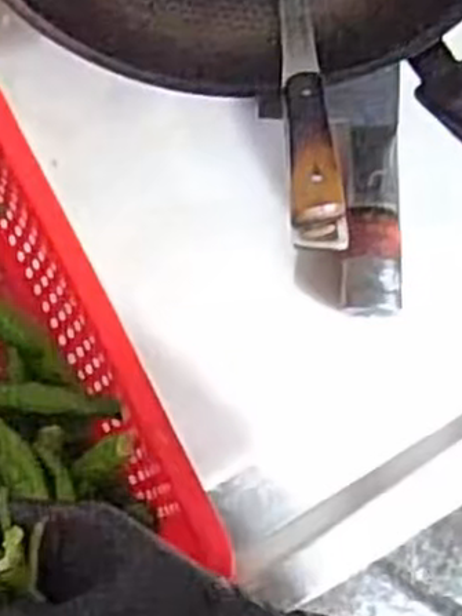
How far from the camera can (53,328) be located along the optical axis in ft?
1.796

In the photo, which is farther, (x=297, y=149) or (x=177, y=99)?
(x=177, y=99)

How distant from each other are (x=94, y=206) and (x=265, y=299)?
0.388ft

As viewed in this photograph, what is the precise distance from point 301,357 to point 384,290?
2.94 inches

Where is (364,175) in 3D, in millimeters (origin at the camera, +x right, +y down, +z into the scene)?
(76, -76, 579)

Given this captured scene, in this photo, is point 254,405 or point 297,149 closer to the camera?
point 297,149

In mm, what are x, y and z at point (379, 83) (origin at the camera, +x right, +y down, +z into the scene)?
(86, -131, 584)

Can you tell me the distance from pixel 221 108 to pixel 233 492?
227 millimetres

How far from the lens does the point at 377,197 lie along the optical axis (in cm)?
57.5

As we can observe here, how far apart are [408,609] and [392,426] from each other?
0.858 metres

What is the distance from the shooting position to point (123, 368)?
1.556ft

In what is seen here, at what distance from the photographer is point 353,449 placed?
59.9 centimetres

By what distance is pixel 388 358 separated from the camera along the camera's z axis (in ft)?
1.991

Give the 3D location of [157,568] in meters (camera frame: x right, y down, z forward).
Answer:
(-0.026, 0.091, 0.343)

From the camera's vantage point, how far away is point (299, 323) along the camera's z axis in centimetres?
60.8

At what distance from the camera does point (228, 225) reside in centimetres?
59.7

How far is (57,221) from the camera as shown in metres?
0.478

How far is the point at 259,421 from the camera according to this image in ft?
1.967

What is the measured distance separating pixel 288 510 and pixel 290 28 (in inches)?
10.76

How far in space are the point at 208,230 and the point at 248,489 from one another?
0.156m
